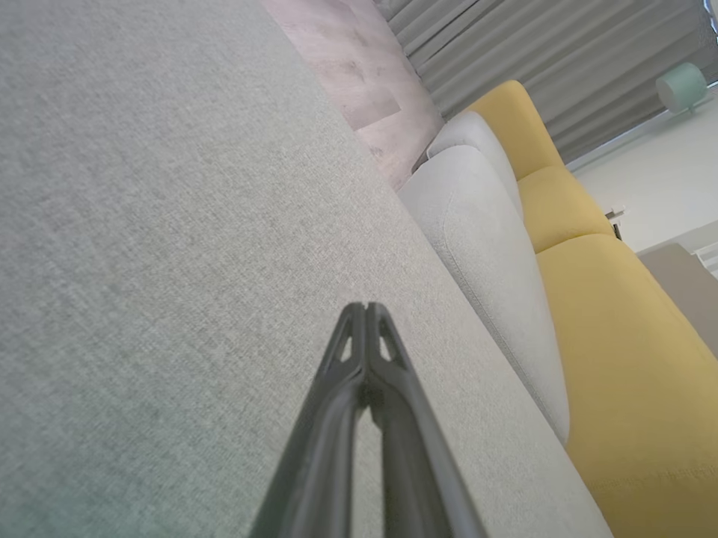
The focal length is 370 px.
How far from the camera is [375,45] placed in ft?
7.905

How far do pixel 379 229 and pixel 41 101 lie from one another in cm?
21.1

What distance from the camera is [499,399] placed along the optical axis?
13.07 inches

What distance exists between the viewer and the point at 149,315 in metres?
0.123

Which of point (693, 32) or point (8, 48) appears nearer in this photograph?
point (8, 48)

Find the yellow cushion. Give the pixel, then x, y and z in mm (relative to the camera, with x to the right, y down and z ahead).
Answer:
(646, 388), at (648, 270, 786)

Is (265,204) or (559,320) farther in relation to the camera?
(559,320)

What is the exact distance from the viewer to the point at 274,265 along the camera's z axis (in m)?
0.179

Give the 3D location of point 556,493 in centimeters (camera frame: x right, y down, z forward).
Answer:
(19.5, 22.3, 34.3)

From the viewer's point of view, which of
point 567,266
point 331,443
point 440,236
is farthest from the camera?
point 567,266

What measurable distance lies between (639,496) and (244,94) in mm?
938

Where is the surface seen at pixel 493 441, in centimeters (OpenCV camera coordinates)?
(10.6, 13.6, 27.9)

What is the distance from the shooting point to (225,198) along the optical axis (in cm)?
17.4

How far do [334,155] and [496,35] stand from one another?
3.472 m

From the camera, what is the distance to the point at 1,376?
0.089 m

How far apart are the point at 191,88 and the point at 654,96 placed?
153.06 inches

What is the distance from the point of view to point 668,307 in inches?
39.47

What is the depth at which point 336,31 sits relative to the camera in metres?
1.810
